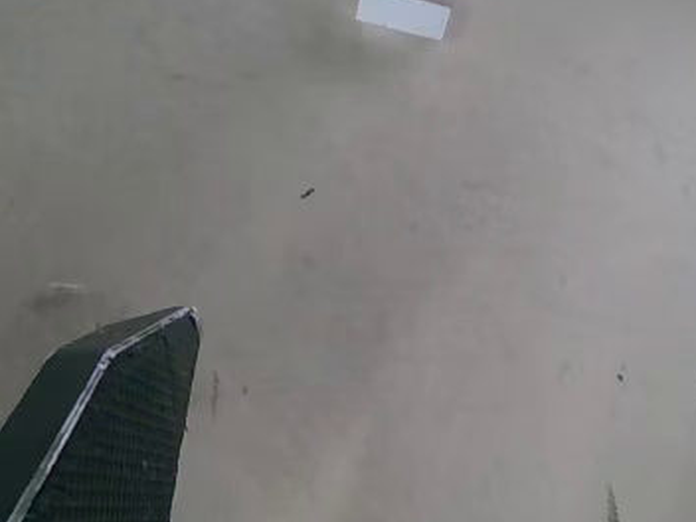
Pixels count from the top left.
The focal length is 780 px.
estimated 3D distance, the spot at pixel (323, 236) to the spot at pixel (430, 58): 0.08 m
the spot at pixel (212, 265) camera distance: 0.19 m
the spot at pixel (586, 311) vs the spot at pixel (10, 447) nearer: the spot at pixel (10, 447)
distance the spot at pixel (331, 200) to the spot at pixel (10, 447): 0.14 m
